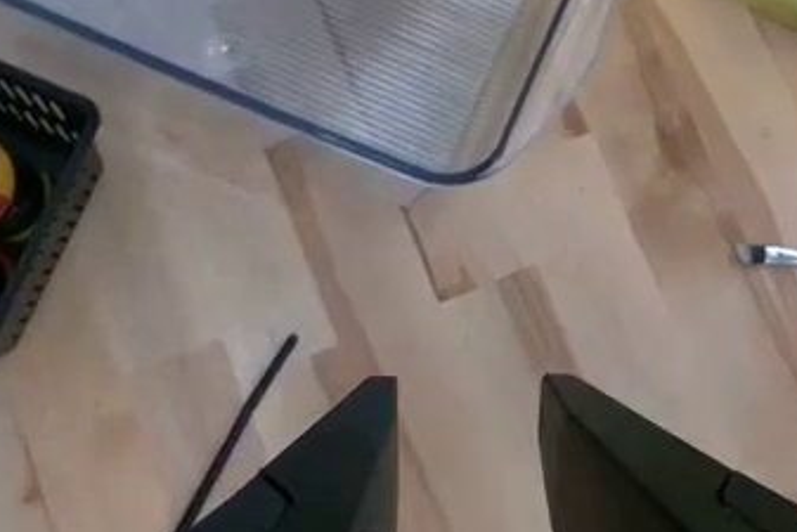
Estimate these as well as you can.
From the camera's view, does the thin brush at (760, 256) sit left or right of the gripper? Answer in JSON.
Answer: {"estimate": "right"}
Will the fingertips stop short of the thin brush at (760, 256) if the gripper is pushed forward 50 cm? Answer in JSON.
Answer: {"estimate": false}
